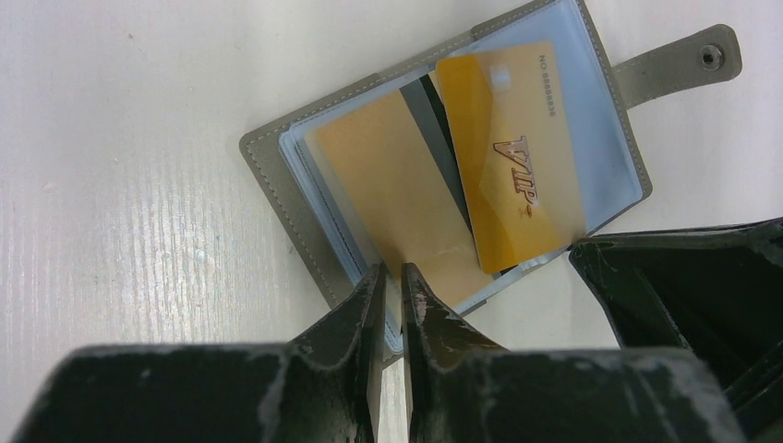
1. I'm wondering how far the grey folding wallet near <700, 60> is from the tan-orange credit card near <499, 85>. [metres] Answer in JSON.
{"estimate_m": 0.075}
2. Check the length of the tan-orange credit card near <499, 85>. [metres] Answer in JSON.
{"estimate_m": 0.084}
